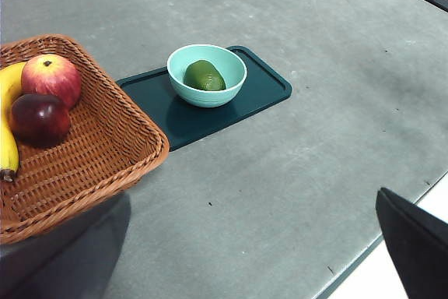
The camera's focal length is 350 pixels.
Operator: Is the banana at (8,122) on the gripper's right or left side?
a. left
b. right
Robot: a
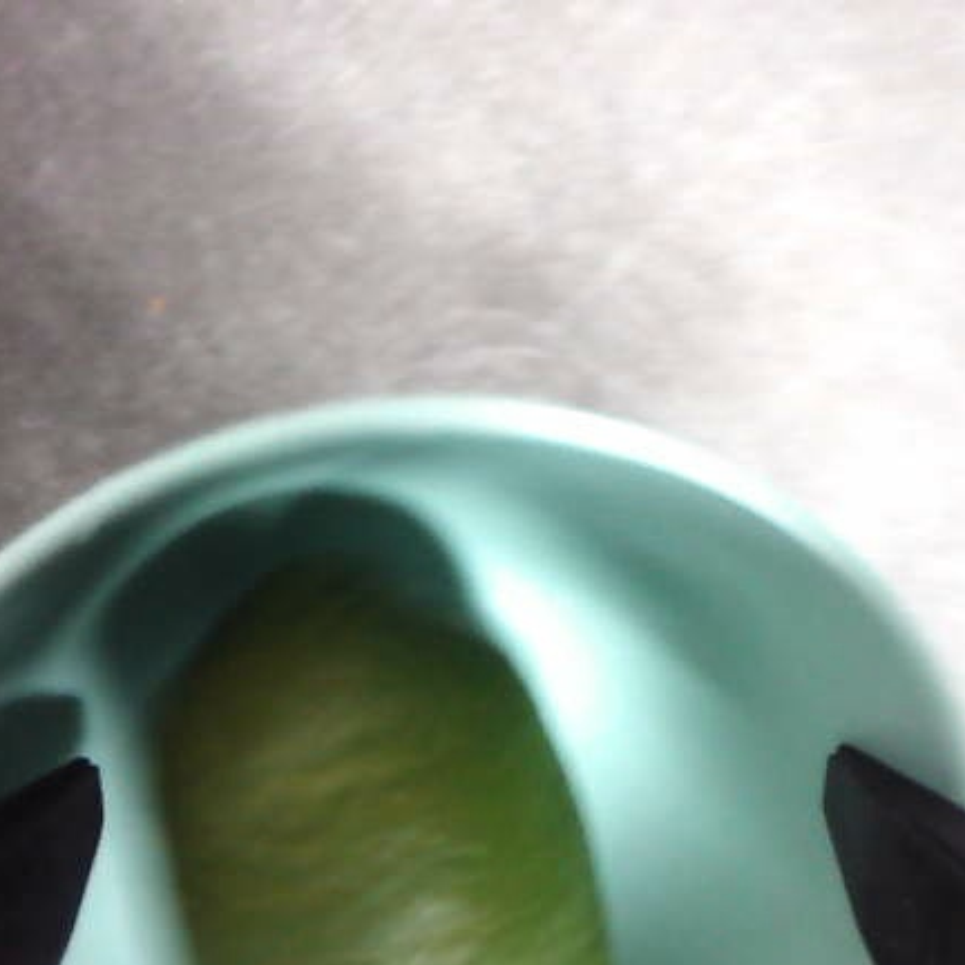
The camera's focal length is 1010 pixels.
Operator: Is the bowl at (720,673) on the gripper's right or left side?
a. left
b. right
Robot: b
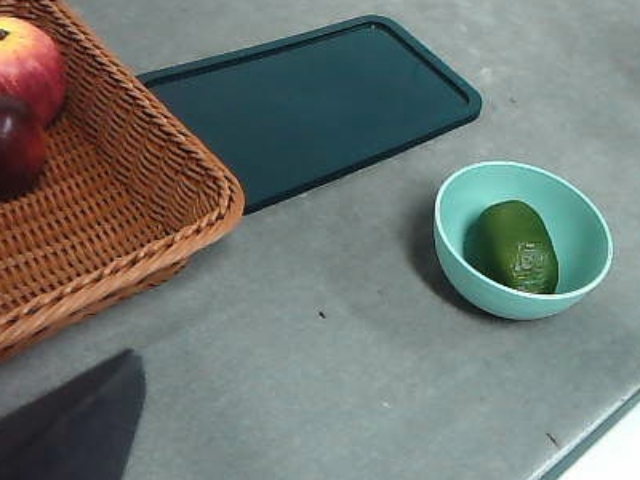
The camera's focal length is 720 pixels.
Operator: Is the wicker basket at (133,208) on the gripper's right or left side?
a. left
b. right
Robot: a
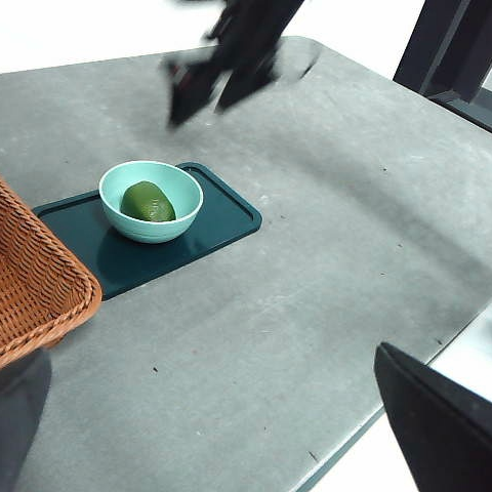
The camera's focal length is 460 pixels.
Operator: Is the pale green bowl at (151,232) on the gripper's right or left side?
a. left
b. right
Robot: a
